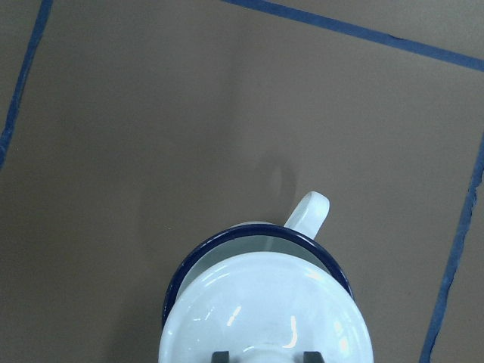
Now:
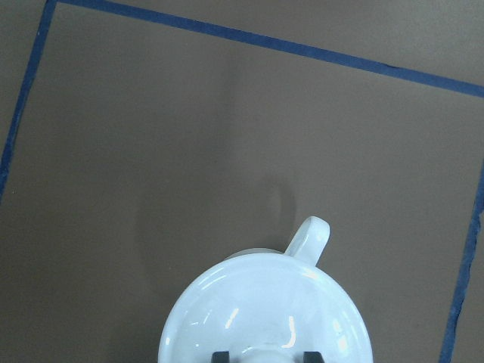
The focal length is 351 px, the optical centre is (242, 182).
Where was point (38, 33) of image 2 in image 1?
out of view
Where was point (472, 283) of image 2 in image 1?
[465, 255]
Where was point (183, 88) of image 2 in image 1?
[189, 52]
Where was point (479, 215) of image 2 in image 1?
[476, 188]
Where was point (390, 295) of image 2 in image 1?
[384, 263]
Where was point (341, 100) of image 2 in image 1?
[345, 69]
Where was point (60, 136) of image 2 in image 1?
[65, 95]
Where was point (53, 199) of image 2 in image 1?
[57, 157]
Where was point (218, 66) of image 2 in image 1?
[225, 31]
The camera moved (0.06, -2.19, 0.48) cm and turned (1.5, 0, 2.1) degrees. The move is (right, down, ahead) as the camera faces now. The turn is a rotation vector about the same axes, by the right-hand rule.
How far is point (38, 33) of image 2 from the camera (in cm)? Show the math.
In image 1: out of view, so can't triangulate
Depth by eye ~ 31.1 cm
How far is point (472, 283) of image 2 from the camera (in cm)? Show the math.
In image 1: (465, 255)
Lens distortion: small
With the camera's turn undone = (465, 255) rotated by (-1.5, 0, -2.1) degrees = (469, 256)
Parallax in y = 256 - 283 = -27 px
Pixels from centre = 256 - 182 = 74 px
Depth = (focal length * move down - pixels from centre * move ahead) / parallax = (351 * (-2.19) - 74 * 0.48) / (-27) = (-768.69 - 35.52) / (-27) = -804.21 / (-27) = 29.8 cm
